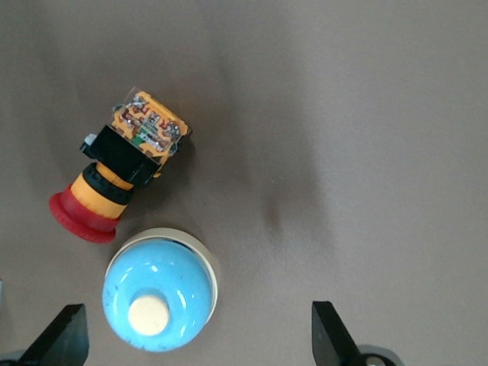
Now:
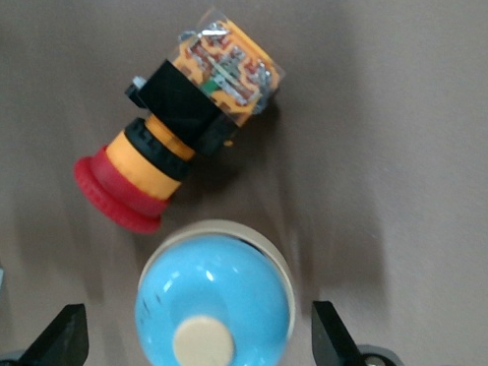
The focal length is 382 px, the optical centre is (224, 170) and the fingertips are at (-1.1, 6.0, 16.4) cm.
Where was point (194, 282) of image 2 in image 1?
[142, 274]
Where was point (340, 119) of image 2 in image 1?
[238, 149]
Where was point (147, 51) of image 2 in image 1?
[96, 112]
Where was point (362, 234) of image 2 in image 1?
[263, 227]
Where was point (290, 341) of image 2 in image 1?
[217, 308]
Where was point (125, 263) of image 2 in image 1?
[93, 266]
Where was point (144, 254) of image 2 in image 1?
[107, 258]
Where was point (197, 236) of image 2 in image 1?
[142, 242]
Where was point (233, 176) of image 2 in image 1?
[167, 196]
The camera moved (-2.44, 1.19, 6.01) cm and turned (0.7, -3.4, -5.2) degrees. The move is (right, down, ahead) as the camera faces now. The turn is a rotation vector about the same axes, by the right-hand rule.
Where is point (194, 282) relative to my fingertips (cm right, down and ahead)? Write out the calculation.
Same point in image 1: (142, 274)
Lens distortion: small
Without the rotation = (142, 274) rotated by (-0.7, 3.4, 5.2) degrees = (156, 271)
Shift in x = 156 − 194 = -38 px
Pixels from centre = 156 − 224 = -68 px
Depth = (focal length × move right − pixels from centre × move ahead) / shift = (382 × (-2.44) − (-68) × 6.01) / (-38) = (-932.08 − (-408.68)) / (-38) = -523.4 / (-38) = 13.8 cm
Right of the camera = (x − centre x) × depth / focal length = (194 − 224) × 13.8 / 382 = -1.1 cm
Down from the camera = (y − centre y) × depth / focal length = (282 − 170) × 13.8 / 382 = 4.0 cm
Offset = (right, down, depth) − fingertips = (-1.1, 4.0, 13.8) − (-1.1, 6.0, 16.4) = (0.0, -2.0, -2.6) cm
If I closed now, would that point be between the fingertips? no
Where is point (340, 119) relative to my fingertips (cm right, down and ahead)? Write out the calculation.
Same point in image 1: (238, 149)
Lens distortion: small
Without the rotation = (238, 149) rotated by (-0.7, 3.4, 5.2) degrees = (262, 156)
Shift in x = 262 − 340 = -78 px
Pixels from centre = 262 − 224 = 38 px
Depth = (focal length × move right − pixels from centre × move ahead) / shift = (382 × (-2.44) − 38 × 6.01) / (-78) = (-932.08 − 228.38) / (-78) = -1160.46 / (-78) = 14.9 cm
Right of the camera = (x − centre x) × depth / focal length = (340 − 224) × 14.9 / 382 = 4.5 cm
Down from the camera = (y − centre y) × depth / focal length = (119 − 170) × 14.9 / 382 = -2.0 cm
Offset = (right, down, depth) − fingertips = (4.5, -2.0, 14.9) − (-1.1, 6.0, 16.4) = (5.6, -8.0, -1.5) cm
If I closed now, would that point be between the fingertips? no
